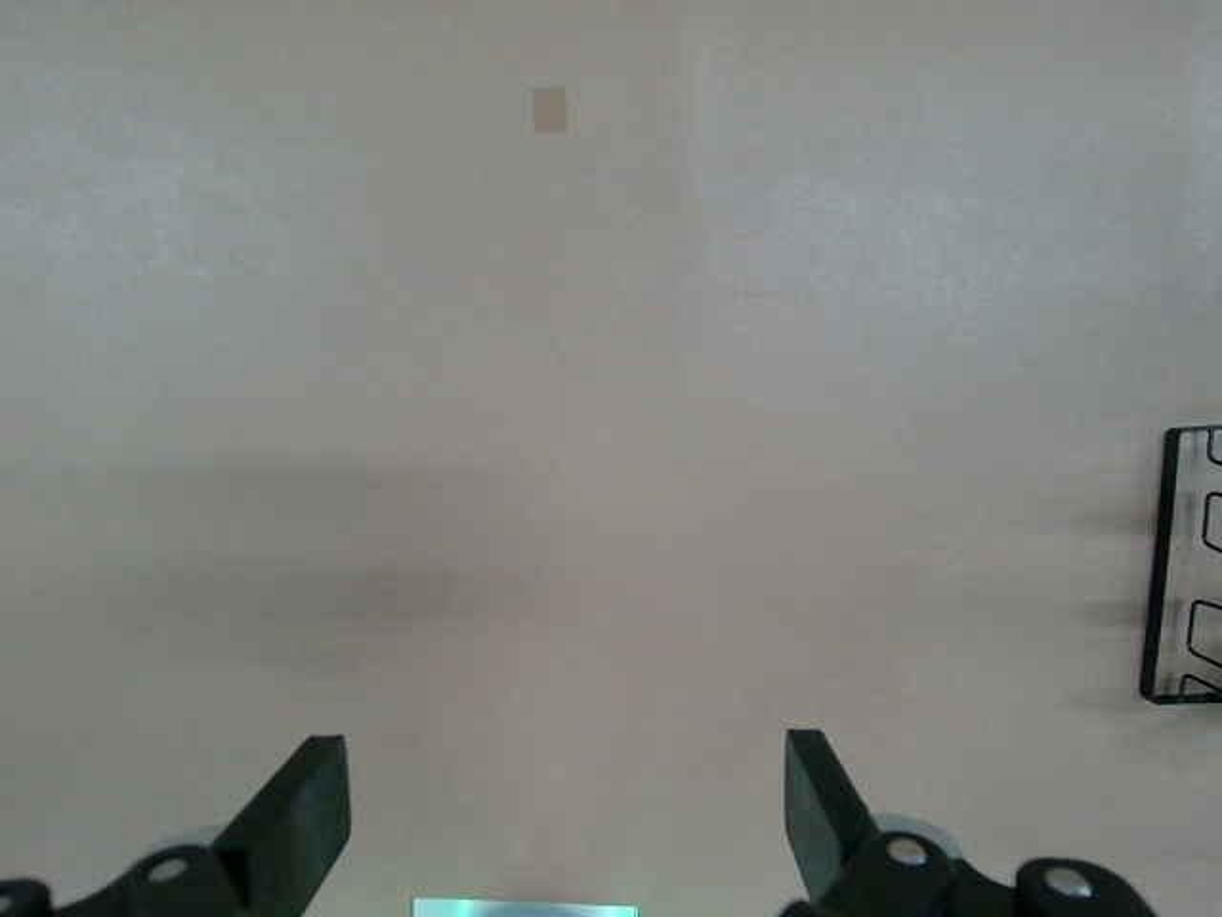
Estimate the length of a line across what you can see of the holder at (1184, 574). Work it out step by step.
Real size ≈ 22.6 cm
Edge pixels: (1179, 428), (1179, 703)
Apparent size = 703 − 428 = 275 px
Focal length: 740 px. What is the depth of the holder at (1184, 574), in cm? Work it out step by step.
Distance from the camera = focal length × real size / apparent size = 740 × 22.6 / 275 = 60.8 cm
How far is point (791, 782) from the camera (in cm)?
14.2
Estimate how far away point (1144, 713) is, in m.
0.607
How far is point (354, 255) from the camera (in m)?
0.536
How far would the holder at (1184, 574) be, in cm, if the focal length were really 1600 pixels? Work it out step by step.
Distance from the camera = focal length × real size / apparent size = 1600 × 22.6 / 275 = 131.5 cm
